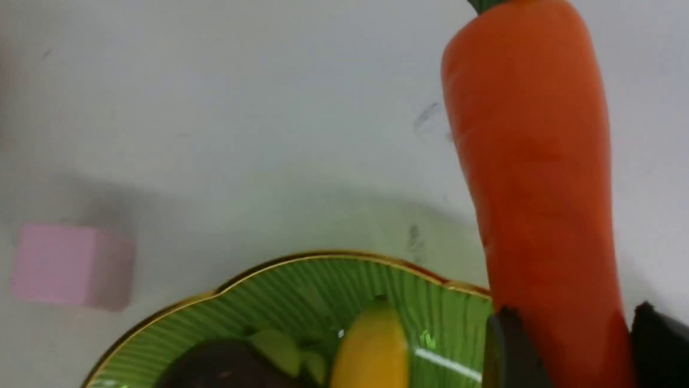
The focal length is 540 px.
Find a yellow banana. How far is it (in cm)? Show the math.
Position in the image: (370, 368)
Endpoints: (335, 361), (408, 372)
Apparent size = sqrt((408 - 335)^2 + (372 - 361)^2) = 74 px
Real size: about 2.8 cm
Depth = focal length * real size / apparent size = 540 * 2.8 / 74 = 20.4 cm
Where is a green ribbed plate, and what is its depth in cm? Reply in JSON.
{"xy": [302, 295], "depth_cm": 22.2}
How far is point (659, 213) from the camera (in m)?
0.241
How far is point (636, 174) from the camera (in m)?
0.245
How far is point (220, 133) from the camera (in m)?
0.268
